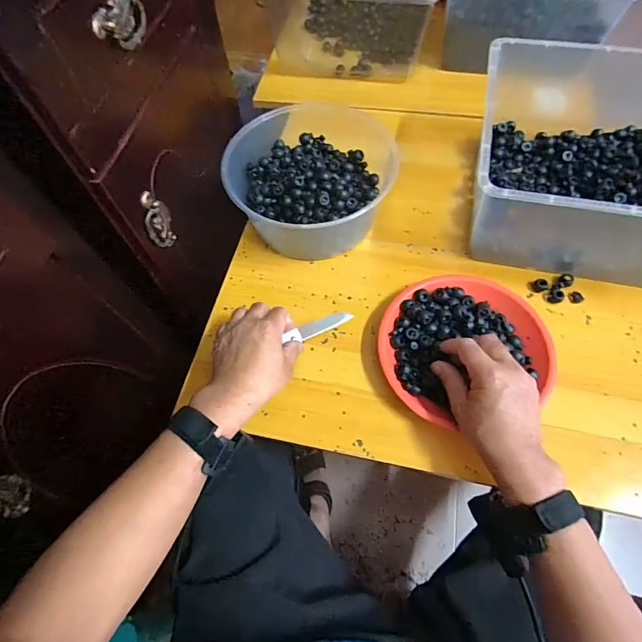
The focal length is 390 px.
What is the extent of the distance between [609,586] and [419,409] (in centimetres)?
20.2

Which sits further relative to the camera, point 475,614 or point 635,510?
point 475,614

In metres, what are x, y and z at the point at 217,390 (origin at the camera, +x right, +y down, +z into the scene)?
(-0.101, 0.068, 0.383)

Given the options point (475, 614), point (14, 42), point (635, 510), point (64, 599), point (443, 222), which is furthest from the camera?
point (443, 222)

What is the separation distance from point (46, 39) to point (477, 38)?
0.655 meters

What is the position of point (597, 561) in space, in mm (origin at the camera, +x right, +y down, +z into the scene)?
(218, 190, 309)

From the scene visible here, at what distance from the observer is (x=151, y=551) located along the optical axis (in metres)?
0.322

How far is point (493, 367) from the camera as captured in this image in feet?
1.218

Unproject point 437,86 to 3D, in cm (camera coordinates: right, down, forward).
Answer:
(21.4, -43.1, 71.7)

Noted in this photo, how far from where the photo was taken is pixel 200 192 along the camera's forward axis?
0.615 metres

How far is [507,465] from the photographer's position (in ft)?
1.148

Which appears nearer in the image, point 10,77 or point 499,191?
point 10,77

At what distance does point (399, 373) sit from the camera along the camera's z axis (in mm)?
446

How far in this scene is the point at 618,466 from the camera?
0.416 m

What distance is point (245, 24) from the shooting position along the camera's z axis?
3.966ft

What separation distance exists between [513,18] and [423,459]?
0.714 m

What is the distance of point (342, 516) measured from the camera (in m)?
0.846

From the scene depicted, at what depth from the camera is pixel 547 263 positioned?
509mm

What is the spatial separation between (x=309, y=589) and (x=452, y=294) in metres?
0.372

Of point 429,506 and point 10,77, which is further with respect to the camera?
point 429,506

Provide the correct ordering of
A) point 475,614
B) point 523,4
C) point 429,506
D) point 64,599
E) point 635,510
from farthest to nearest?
point 429,506
point 523,4
point 475,614
point 635,510
point 64,599

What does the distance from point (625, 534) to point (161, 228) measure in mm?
1030

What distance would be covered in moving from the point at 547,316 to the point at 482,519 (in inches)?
10.37
